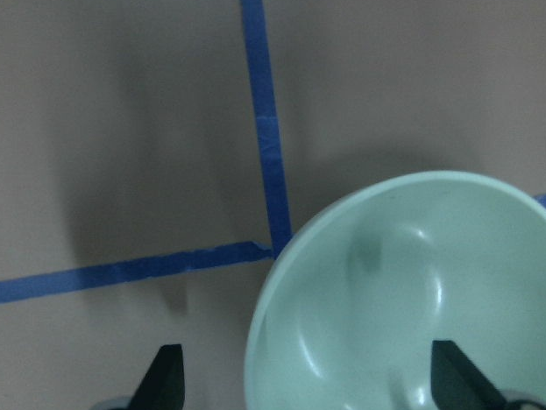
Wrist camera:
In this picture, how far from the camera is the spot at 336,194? 19.1 cm
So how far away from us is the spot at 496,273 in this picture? 17.5 cm
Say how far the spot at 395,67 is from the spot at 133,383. 18.9 cm
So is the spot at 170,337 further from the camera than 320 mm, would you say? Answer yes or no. no
